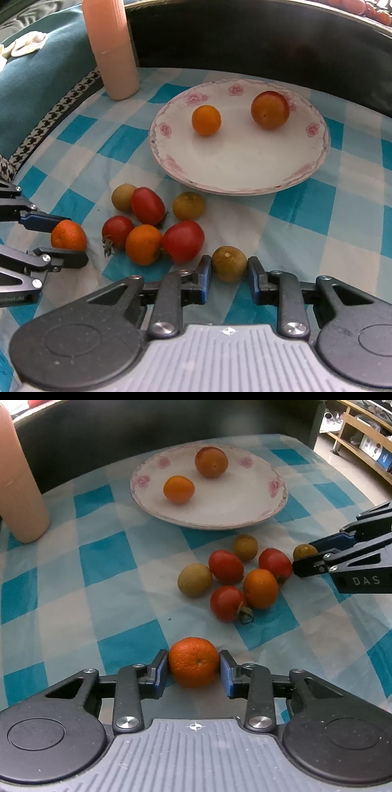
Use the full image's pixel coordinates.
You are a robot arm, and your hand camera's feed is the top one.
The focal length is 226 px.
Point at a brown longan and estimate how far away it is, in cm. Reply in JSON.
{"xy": [228, 263], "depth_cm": 13.7}
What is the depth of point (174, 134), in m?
0.23
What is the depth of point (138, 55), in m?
0.34
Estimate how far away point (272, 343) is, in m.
0.05
